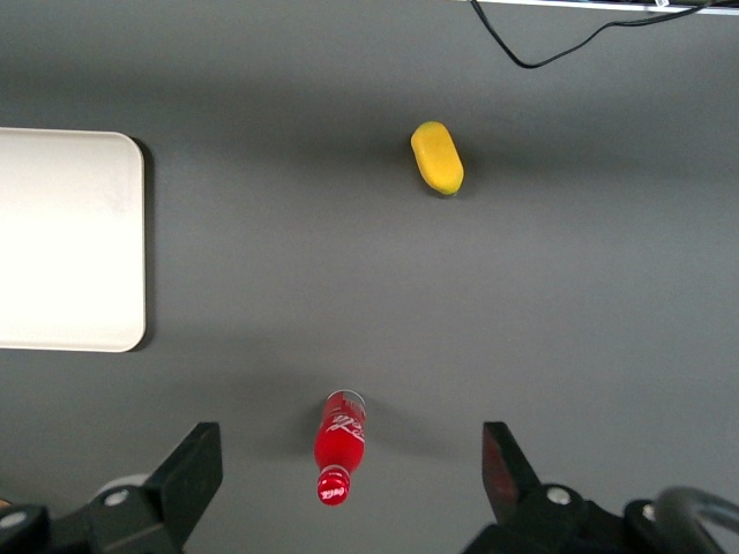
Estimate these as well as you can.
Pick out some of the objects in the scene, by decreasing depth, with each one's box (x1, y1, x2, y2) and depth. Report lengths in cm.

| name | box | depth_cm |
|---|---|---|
| white tray | [0, 128, 145, 352] | 54.2 |
| yellow mango | [411, 121, 464, 195] | 49.9 |
| red bottle | [314, 390, 366, 506] | 44.8 |

